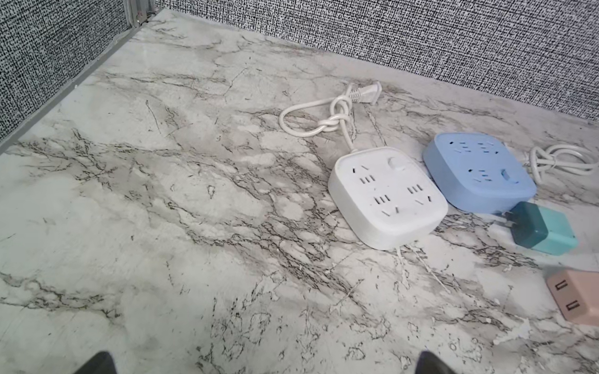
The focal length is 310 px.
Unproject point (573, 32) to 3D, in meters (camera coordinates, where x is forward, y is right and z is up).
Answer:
(0.536, 0.413, 0.222)

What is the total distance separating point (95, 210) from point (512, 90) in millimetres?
671

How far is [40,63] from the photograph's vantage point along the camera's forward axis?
0.380m

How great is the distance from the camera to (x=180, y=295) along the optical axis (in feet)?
0.787

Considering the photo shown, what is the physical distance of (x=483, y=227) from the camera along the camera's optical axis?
365 millimetres

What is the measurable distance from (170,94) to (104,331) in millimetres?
278

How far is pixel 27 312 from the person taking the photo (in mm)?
205

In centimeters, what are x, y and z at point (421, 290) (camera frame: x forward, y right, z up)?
(29.7, 10.8, -8.8)

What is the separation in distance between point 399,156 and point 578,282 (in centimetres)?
18.5

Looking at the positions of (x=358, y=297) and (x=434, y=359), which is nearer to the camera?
(x=434, y=359)

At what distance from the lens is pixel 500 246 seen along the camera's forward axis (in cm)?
35.3

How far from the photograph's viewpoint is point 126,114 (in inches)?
13.79

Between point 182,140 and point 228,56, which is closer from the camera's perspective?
point 182,140

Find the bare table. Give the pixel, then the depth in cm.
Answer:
(140,243), 25.8 cm

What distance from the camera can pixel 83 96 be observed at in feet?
1.154

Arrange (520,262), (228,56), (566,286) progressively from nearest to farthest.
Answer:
(566,286)
(520,262)
(228,56)

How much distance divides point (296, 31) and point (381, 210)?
39.8 cm

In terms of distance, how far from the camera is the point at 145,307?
0.228m
